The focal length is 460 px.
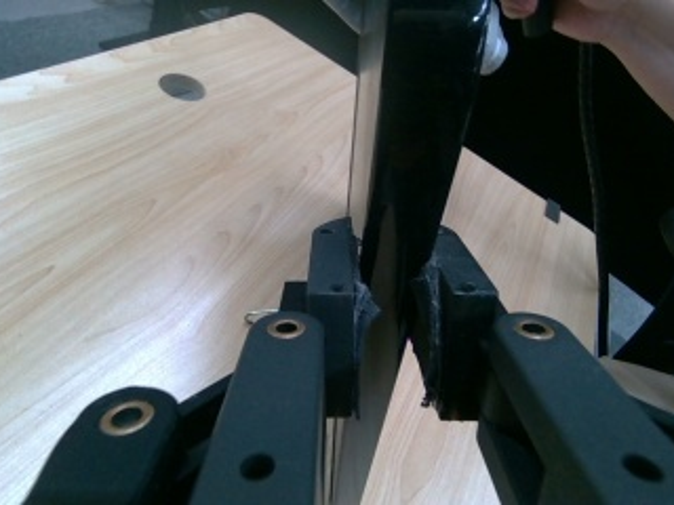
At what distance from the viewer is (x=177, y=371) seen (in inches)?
11.58

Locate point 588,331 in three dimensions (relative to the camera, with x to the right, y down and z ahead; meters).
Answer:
(0.266, 0.084, 0.483)

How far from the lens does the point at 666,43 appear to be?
364mm

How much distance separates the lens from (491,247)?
0.51m

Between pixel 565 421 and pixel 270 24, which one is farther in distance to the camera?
pixel 270 24

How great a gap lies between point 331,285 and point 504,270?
45.0 centimetres

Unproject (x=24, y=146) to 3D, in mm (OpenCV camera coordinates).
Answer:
(-253, -86, 363)

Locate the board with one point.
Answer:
(415, 127)

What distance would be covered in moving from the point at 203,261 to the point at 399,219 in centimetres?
29.5

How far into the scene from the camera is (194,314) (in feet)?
1.07

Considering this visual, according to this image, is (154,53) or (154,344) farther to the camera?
(154,53)

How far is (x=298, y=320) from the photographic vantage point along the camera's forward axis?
0.08m

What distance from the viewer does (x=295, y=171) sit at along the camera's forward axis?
0.47m

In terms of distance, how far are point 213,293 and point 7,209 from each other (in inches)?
6.21

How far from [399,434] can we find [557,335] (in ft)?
0.91

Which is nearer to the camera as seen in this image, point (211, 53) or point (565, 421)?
point (565, 421)

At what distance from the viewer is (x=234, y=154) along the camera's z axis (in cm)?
45.2

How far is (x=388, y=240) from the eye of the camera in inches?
3.43
